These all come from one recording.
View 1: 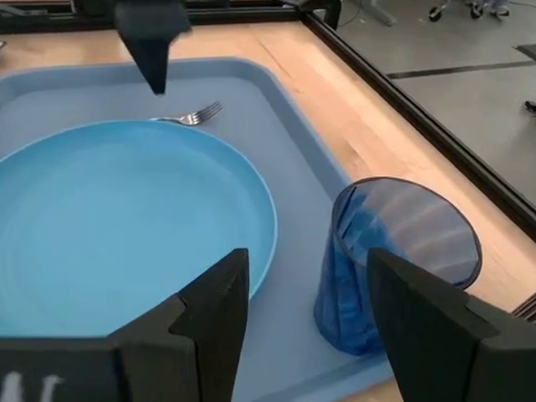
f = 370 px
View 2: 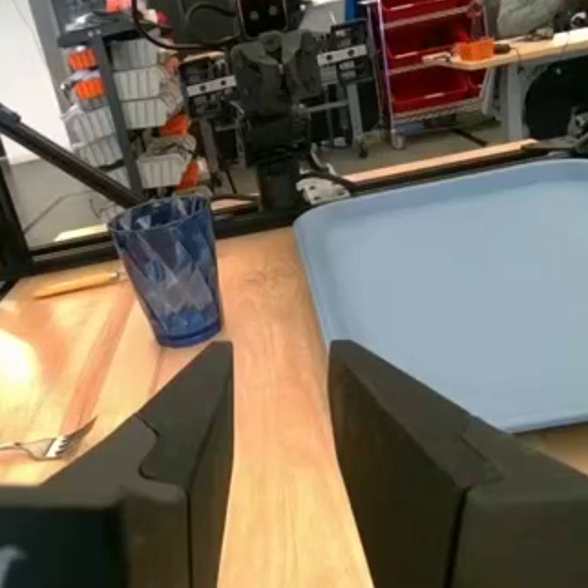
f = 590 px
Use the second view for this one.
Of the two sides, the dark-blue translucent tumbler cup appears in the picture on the left.
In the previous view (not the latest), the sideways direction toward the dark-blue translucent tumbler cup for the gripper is right.
